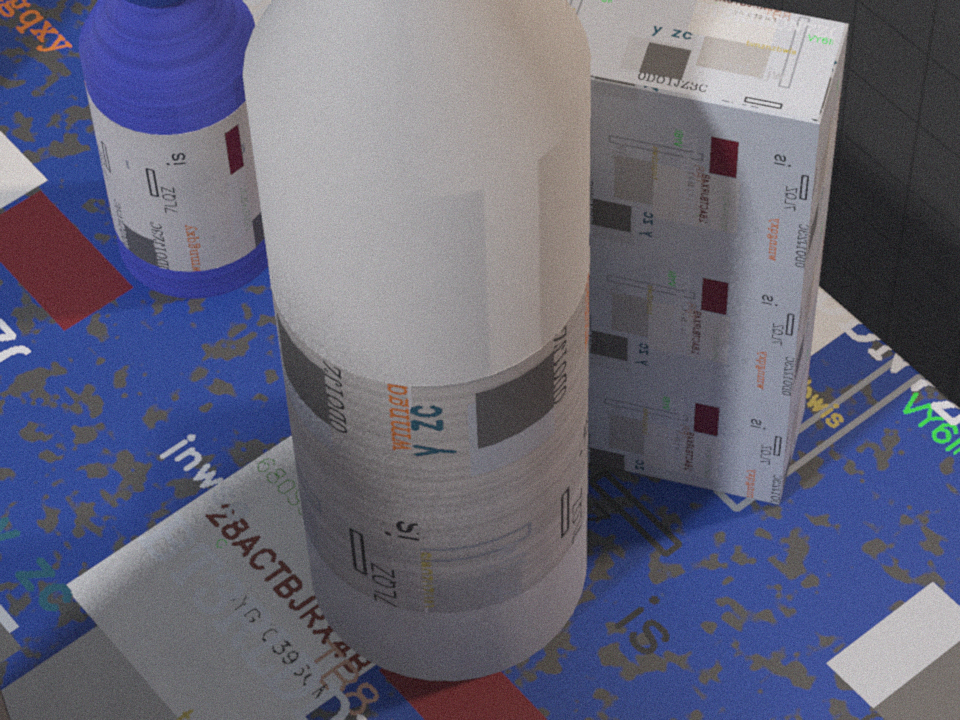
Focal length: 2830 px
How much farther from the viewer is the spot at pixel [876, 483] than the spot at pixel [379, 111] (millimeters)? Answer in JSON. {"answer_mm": 235}
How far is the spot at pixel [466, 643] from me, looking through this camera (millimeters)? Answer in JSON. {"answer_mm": 859}
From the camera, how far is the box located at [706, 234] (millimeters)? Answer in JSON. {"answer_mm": 813}
